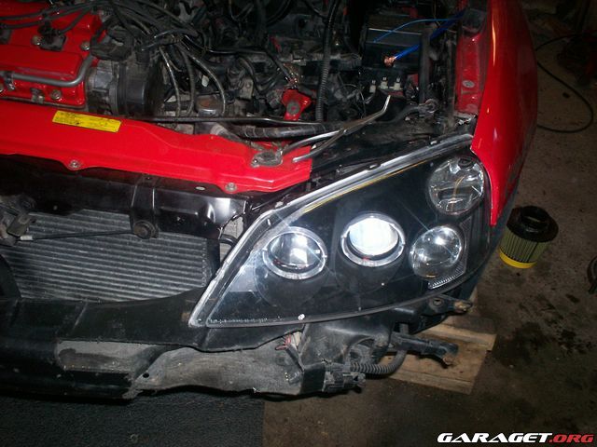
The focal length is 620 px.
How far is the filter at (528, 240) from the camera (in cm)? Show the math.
Edges: (541, 207), (515, 267)
Actual size ≈ 19.2 cm
Size in the image = sqrt((541 - 515)^2 + (267 - 207)^2) = 65 px
Distance = focal length * actual size / size in the image = 620 * 19.2 / 65 = 183.1 cm
